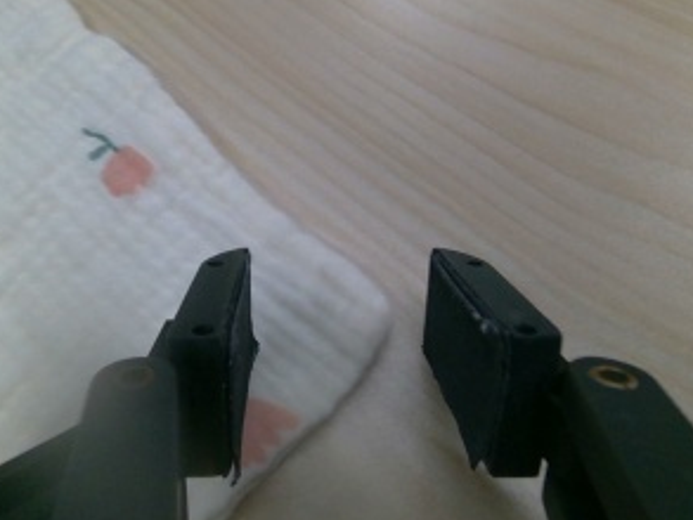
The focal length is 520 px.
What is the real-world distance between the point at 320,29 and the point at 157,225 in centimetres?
8.1

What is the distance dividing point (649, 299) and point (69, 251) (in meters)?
0.139

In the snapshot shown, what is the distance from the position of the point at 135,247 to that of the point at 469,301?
87 millimetres

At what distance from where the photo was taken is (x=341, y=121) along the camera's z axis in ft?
0.471

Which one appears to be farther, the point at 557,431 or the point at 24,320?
the point at 24,320

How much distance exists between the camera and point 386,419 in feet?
0.358

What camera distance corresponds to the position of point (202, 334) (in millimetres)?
72

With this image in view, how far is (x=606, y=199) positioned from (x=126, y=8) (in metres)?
0.159

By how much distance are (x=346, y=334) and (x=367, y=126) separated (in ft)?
0.195

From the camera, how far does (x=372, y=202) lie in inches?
5.20

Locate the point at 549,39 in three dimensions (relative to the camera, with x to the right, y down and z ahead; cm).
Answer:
(5.9, -6.4, 15.5)

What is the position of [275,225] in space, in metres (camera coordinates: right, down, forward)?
(-0.018, -0.009, 0.129)

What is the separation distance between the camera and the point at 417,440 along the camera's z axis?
10.7 cm

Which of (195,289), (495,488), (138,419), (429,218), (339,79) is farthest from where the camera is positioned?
(339,79)

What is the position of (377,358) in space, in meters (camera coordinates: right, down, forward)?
(0.007, 0.022, 0.115)

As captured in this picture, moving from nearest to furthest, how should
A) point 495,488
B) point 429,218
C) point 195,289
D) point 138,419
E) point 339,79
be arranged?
point 138,419 → point 195,289 → point 495,488 → point 429,218 → point 339,79

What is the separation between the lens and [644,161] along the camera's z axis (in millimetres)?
136

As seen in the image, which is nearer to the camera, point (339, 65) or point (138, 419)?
point (138, 419)

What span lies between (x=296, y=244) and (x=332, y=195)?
1.7 cm

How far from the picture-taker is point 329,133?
0.465 ft

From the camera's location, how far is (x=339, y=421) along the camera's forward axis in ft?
0.358

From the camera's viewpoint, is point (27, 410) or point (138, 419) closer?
point (138, 419)

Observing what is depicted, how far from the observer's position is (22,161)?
14.0cm
